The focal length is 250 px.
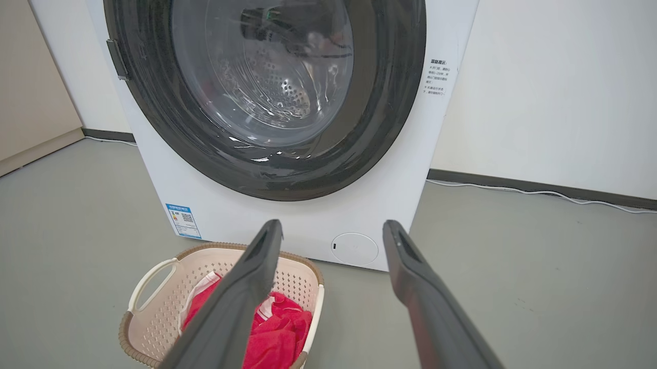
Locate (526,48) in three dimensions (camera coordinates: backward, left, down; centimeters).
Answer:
(-63.2, -51.7, -41.4)

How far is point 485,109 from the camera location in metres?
0.740

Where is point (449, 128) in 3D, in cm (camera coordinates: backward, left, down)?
(-79.3, -38.2, -24.8)

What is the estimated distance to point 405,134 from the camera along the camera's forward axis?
38.5 cm

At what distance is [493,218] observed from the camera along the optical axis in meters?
0.727

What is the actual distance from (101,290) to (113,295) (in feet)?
0.134

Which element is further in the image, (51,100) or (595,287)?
(51,100)

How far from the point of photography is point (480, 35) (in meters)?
0.639

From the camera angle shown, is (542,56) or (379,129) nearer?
(379,129)

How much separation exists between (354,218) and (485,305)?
31.1 centimetres

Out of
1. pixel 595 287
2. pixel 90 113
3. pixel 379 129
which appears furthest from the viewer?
pixel 90 113

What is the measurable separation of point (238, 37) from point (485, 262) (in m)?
0.673

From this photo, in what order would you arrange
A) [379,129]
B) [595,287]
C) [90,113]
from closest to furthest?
[379,129], [595,287], [90,113]

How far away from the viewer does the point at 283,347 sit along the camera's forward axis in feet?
1.268

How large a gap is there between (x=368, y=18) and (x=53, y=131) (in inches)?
55.75

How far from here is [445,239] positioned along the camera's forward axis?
66.1cm

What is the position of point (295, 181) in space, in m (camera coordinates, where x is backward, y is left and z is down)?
(-0.440, 0.058, -0.044)

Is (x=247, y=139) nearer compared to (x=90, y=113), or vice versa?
(x=247, y=139)

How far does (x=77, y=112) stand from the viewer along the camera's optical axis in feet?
3.607

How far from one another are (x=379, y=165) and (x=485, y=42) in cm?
54.3

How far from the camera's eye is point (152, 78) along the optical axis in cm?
40.9

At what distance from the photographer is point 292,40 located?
37.1cm

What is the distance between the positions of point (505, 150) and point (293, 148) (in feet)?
2.395
